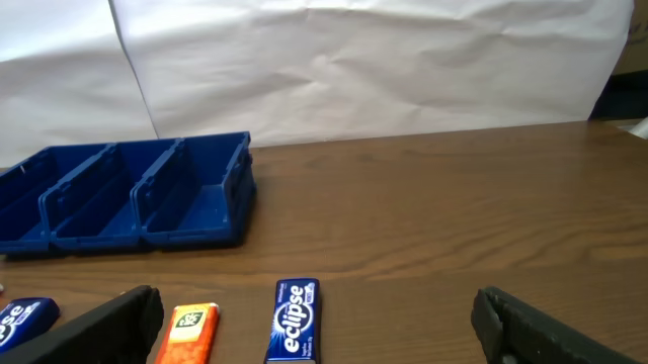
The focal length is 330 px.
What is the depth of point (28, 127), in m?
0.585
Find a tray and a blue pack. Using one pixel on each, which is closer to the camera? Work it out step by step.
Tray: pixel (133, 197), depth ~ 34.0 cm
Blue pack: pixel (294, 319), depth ~ 26.2 cm
Depths: 26.2 < 34.0
Closer to the camera: blue pack
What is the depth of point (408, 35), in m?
0.526
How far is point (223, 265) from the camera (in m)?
0.356
